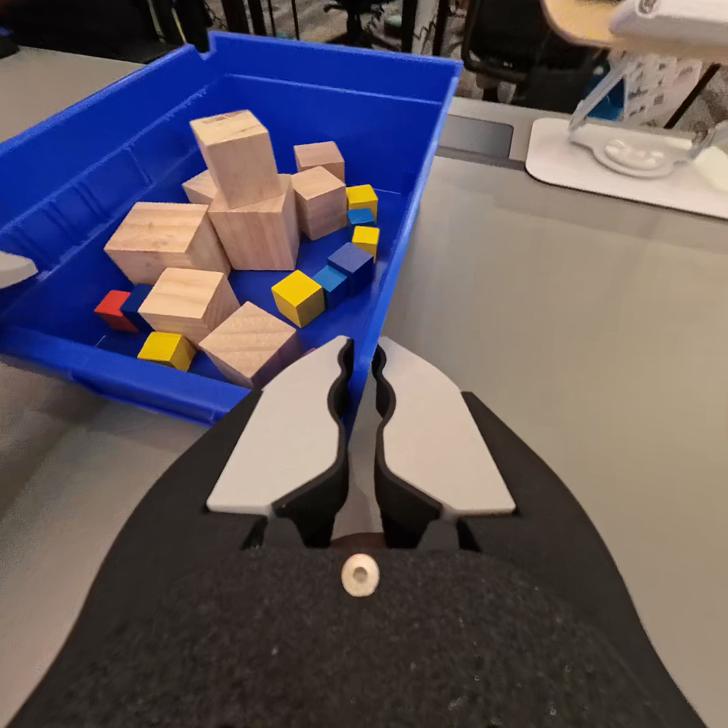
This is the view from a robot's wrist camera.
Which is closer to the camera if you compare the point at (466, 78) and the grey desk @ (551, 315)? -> Pretty sure it's the grey desk @ (551, 315).
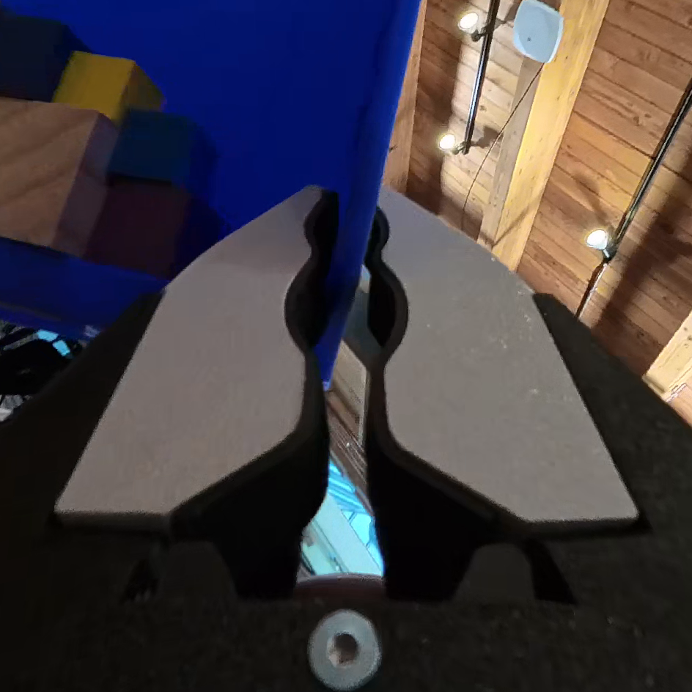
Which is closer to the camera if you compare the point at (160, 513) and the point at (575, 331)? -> Pretty sure it's the point at (160, 513).
